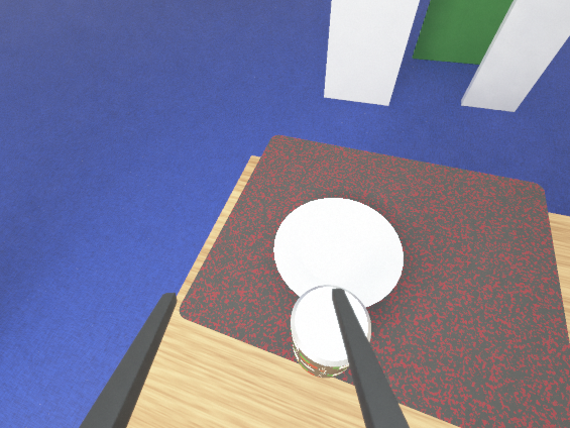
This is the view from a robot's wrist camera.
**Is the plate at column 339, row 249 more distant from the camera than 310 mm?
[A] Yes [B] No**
A

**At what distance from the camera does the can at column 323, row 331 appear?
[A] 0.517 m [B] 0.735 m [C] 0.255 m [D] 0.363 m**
C

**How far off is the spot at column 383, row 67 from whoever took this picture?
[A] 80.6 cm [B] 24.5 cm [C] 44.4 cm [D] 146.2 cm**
D

